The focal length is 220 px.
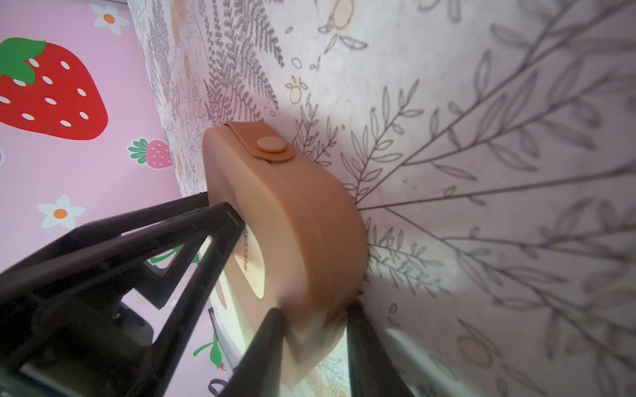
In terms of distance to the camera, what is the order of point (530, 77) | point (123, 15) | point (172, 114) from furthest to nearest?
1. point (123, 15)
2. point (172, 114)
3. point (530, 77)

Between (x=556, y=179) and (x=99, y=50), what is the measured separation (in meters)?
0.71

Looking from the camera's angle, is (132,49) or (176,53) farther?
(132,49)

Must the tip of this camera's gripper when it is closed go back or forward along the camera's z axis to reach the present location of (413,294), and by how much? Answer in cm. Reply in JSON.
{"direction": "back", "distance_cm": 2.4}

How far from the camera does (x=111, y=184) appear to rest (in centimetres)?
46.1

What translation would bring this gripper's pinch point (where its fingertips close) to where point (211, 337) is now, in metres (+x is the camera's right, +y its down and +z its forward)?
(-0.268, 0.294, 0.482)

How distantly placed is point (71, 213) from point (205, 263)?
1.753 ft

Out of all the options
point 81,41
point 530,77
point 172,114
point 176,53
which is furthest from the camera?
point 81,41

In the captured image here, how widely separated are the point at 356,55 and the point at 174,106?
0.36 meters

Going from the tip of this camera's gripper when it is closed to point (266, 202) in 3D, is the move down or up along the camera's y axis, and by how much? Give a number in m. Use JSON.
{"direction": "up", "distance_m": 0.048}

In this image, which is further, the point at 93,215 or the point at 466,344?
the point at 93,215

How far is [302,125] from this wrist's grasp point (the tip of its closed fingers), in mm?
79

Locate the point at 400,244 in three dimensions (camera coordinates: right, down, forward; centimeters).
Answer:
(2.7, 1.4, 7.0)

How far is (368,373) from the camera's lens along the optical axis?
6.4 cm

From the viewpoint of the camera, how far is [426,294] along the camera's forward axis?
0.220 feet

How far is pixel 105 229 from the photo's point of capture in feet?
0.36

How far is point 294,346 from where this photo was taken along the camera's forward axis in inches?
3.55

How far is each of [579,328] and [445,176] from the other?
3.6 centimetres

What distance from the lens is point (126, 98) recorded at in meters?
0.48

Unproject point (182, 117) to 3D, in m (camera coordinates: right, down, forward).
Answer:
(-0.185, -0.102, 0.314)

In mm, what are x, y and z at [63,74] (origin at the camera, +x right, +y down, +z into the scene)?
(-480, -216, 427)

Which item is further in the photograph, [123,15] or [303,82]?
[123,15]

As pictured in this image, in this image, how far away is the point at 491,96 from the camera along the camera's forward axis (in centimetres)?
4.5

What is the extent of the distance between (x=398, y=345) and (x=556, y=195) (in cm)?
6.7

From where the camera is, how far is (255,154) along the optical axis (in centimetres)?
8.4

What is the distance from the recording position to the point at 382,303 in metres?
0.08

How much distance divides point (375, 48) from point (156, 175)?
23.12 inches
